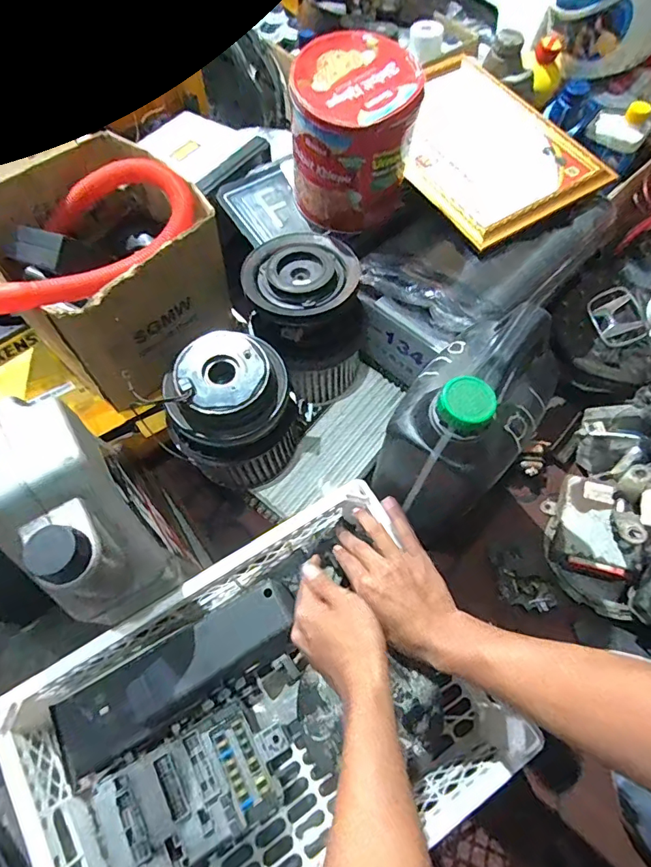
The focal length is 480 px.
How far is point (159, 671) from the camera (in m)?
0.498
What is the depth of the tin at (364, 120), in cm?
59.1
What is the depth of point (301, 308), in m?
0.581
